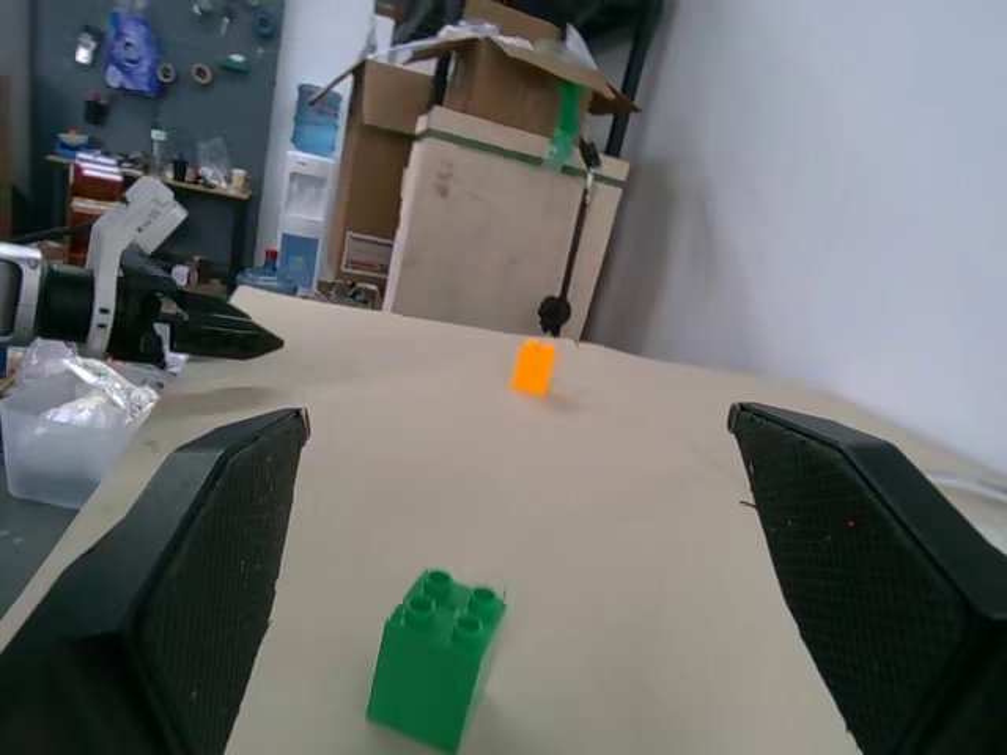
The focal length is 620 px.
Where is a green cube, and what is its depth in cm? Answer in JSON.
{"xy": [439, 662], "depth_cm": 18.4}
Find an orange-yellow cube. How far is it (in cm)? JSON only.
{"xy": [534, 365], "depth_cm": 55.3}
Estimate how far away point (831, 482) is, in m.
0.076
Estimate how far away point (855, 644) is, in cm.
7.1
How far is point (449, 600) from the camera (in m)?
0.204
